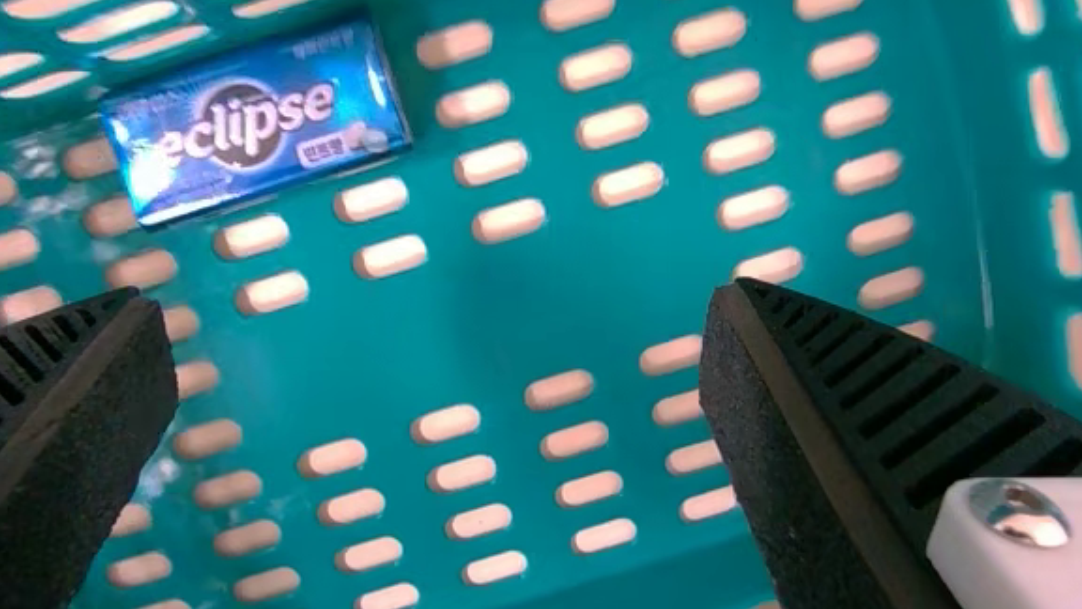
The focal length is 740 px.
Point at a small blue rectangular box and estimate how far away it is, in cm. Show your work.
Position in the image: (260, 119)
Endpoints: (118, 160), (391, 82)
Apparent size = sqrt((391 - 118)**2 + (160 - 82)**2) = 284 px
Real size ~ 7.6 cm
Distance from the camera = focal length * real size / apparent size = 740 * 7.6 / 284 = 19.8 cm
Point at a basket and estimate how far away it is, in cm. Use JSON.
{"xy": [707, 44], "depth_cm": 21.4}
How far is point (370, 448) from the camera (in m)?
0.231
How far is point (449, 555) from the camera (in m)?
0.238
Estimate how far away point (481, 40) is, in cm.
21.2
